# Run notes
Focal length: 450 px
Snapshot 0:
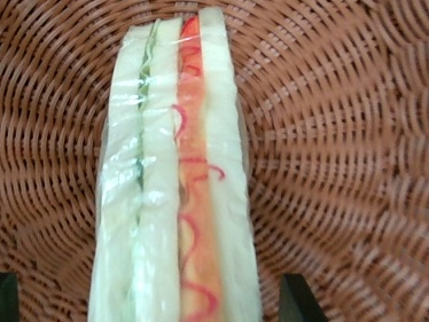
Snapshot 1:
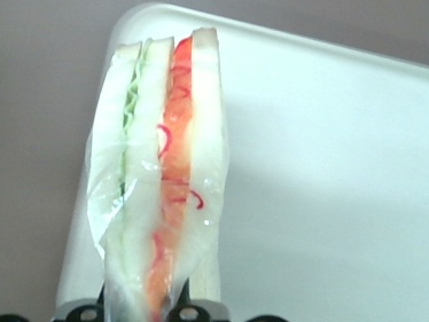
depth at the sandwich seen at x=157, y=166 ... 5.8 in
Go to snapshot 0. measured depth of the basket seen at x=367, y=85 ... 8.6 in
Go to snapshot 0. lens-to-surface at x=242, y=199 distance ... 5.8 in
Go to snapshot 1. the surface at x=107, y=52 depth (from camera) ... 12.9 in
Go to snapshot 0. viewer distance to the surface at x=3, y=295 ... 5.3 in
